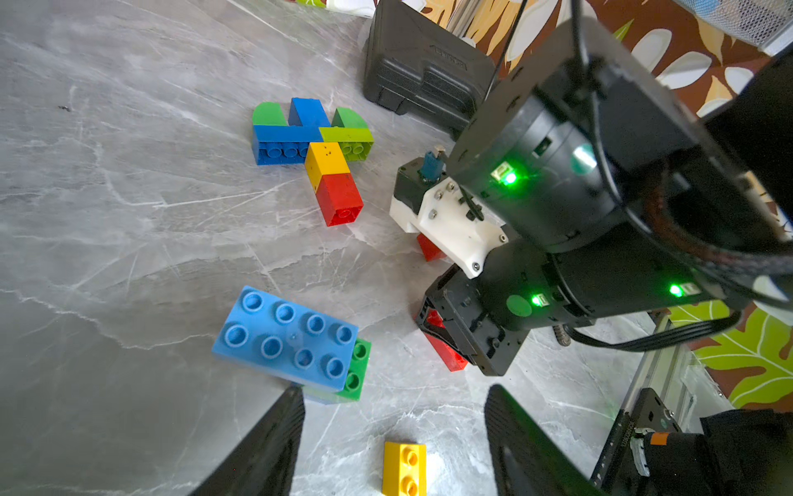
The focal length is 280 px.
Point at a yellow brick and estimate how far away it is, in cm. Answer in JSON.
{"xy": [404, 468], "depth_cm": 19.8}
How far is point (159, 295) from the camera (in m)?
0.201
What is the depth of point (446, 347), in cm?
26.9
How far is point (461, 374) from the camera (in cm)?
28.3
